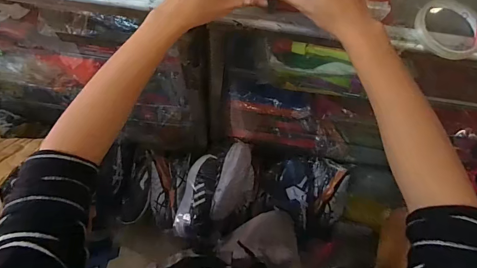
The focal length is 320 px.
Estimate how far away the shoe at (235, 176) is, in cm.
115.0
